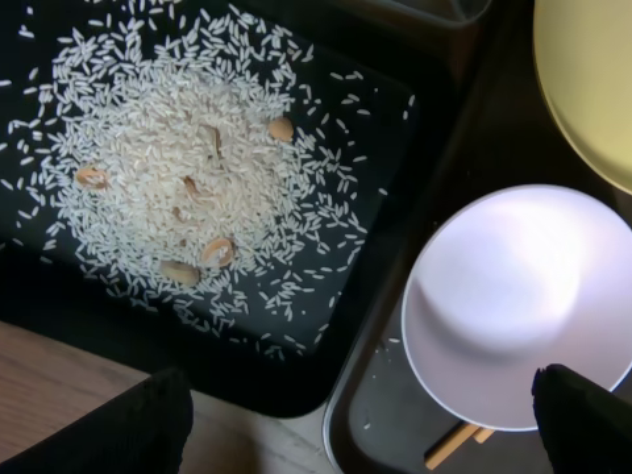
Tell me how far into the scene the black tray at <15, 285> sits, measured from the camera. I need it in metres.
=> 0.235
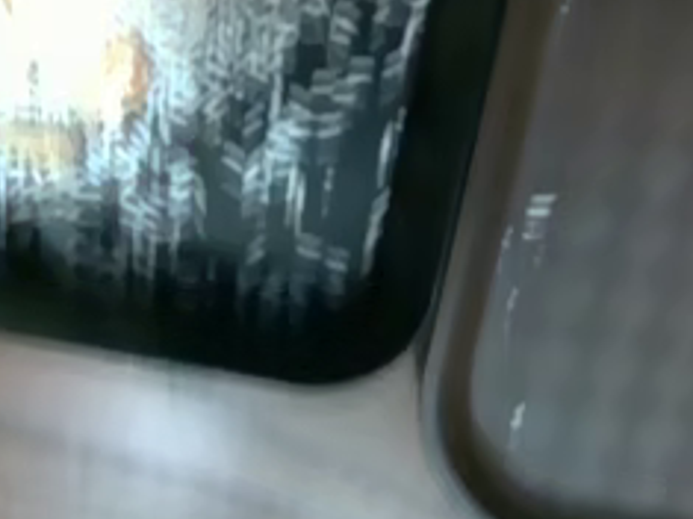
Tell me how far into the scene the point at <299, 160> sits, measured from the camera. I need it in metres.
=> 0.240
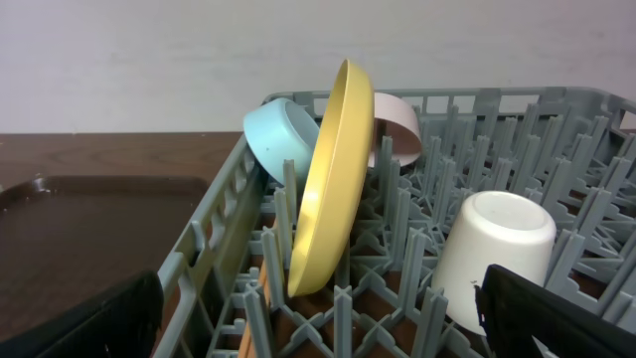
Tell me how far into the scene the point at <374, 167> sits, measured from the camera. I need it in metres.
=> 0.440
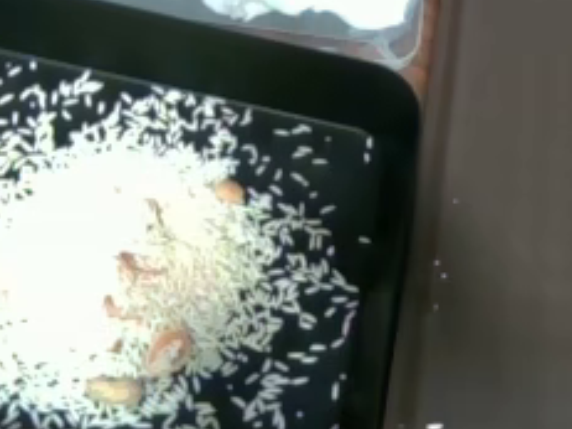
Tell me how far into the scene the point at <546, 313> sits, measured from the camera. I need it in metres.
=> 0.345
